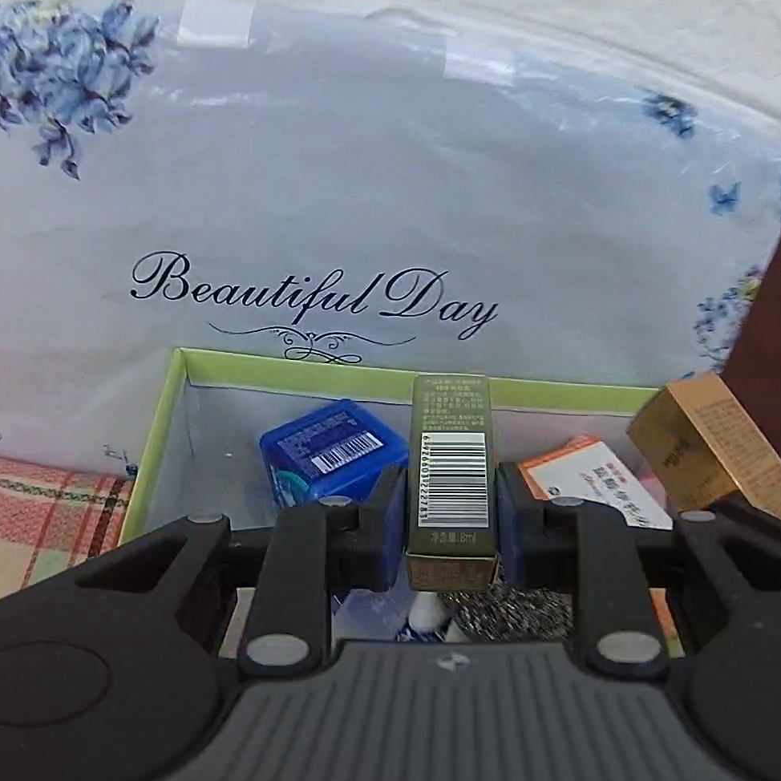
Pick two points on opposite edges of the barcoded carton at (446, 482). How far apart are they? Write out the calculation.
Actual size ~ 2.1 cm
Endpoints: (408, 482), (494, 482)
Size in the image = 494 - 408 = 86 px
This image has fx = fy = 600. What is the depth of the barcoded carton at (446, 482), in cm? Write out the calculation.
Distance from the camera = focal length * actual size / size in the image = 600 * 2.1 / 86 = 14.7 cm
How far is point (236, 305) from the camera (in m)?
0.258
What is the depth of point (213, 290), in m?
0.252
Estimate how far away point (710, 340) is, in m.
0.319
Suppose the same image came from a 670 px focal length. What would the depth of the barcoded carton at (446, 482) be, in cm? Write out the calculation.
Distance from the camera = focal length * actual size / size in the image = 670 * 2.1 / 86 = 16.4 cm
